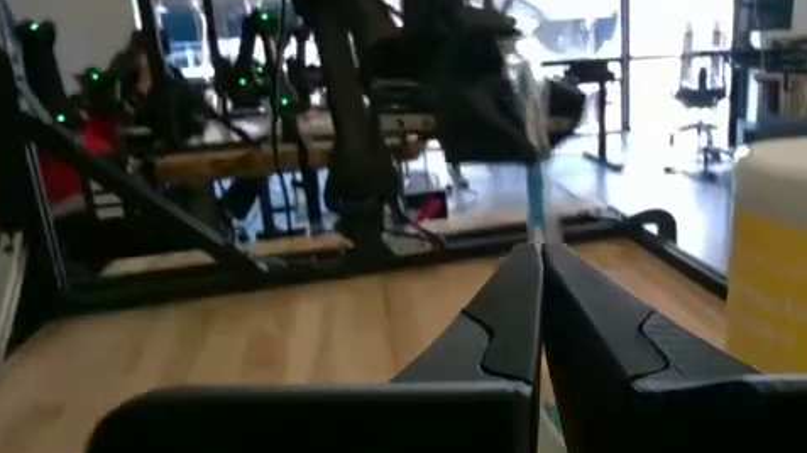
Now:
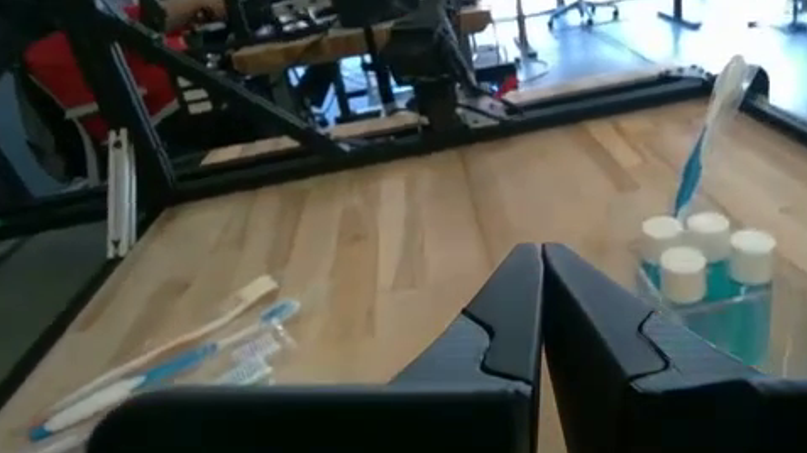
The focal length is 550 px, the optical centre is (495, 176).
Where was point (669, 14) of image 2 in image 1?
[594, 155]
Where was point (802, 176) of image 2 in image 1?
[704, 318]
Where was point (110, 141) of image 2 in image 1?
[0, 244]
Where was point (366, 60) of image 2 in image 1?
[296, 177]
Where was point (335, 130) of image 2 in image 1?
[255, 248]
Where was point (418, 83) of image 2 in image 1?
[348, 205]
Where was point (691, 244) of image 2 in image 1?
hidden
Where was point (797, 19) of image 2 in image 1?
[708, 168]
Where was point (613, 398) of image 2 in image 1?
on the gripper
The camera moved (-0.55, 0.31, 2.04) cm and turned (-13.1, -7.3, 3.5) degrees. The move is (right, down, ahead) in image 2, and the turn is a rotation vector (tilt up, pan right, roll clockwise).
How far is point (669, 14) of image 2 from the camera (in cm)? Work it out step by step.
Match in image 1: (594, 155)
Lens distortion: small
Corrected for the turn = (594, 155) rotated by (13.1, 7.3, -3.5) degrees = (668, 14)
Disparity in x = 668 - 669 = -1 px, too small to triangulate
Depth: about 445.8 cm
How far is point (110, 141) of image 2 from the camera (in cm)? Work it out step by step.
Match in image 1: (0, 244)
Lens distortion: too large to triangulate
Depth: about 62.2 cm
